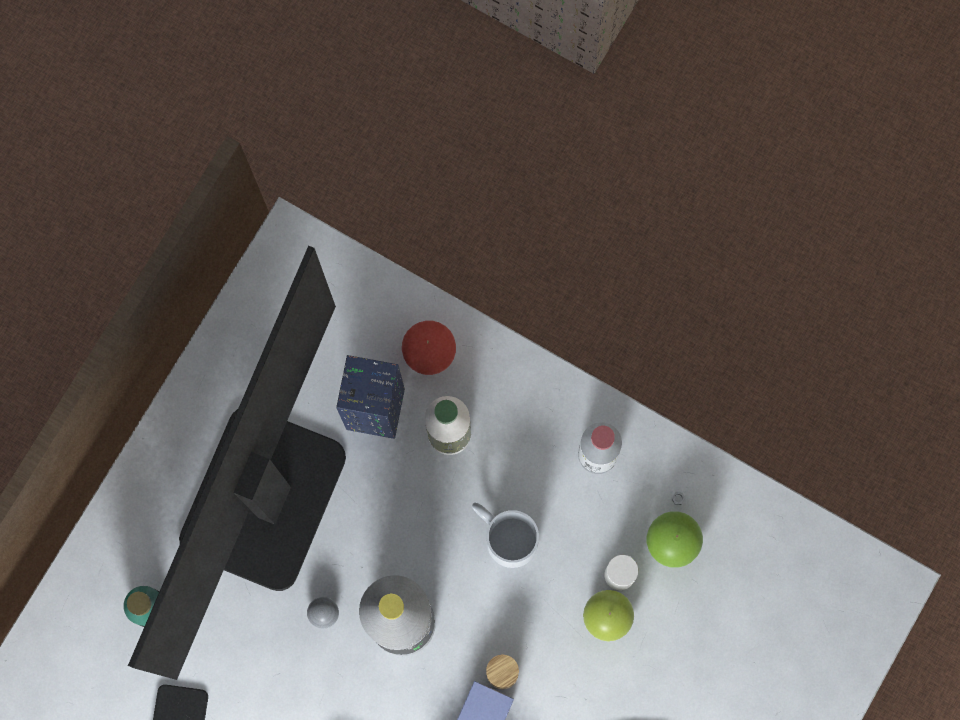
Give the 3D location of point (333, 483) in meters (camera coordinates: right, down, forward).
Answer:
(-0.199, 0.168, 2.903)

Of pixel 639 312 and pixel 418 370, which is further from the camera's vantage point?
pixel 639 312

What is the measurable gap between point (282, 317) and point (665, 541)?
639 mm

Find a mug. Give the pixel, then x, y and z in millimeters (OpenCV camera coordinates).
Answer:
[510,536], at (41, 239, 2893)

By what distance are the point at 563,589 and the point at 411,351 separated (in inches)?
15.01

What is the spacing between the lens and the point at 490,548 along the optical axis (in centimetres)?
281.9

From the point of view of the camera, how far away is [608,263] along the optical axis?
369.2 centimetres

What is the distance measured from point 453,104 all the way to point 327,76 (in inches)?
8.98

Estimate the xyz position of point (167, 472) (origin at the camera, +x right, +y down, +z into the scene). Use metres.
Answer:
(-0.427, 0.154, 2.919)

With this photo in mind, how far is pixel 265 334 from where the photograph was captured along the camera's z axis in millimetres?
2953

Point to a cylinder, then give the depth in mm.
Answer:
(502,671), 2799 mm

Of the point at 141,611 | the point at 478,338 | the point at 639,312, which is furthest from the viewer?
the point at 639,312

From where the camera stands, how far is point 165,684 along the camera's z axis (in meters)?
2.86

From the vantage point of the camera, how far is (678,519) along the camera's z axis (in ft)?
9.30

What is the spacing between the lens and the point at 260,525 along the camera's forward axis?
2.89m

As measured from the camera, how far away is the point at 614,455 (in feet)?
9.19

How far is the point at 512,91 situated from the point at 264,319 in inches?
37.99

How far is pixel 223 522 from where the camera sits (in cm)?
265.2

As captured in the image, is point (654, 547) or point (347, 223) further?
point (347, 223)
